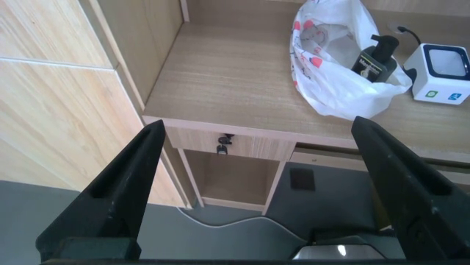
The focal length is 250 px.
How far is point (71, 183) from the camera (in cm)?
91.9
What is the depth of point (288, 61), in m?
0.571
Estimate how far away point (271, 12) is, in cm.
68.2
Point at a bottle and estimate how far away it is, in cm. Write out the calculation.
Location: (374, 59)
Edges: (365, 49), (396, 67)
Span in pixels = √((396 − 365)² + (67 − 49)²) = 36 px
Physical span ≈ 6.3 cm
Depth = focal length × physical span / span in pixels = 250 × 6.3 / 36 = 43.8 cm
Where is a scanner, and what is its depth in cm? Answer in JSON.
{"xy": [444, 70], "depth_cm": 48.3}
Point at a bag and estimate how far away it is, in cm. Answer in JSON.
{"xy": [331, 66], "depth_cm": 44.4}
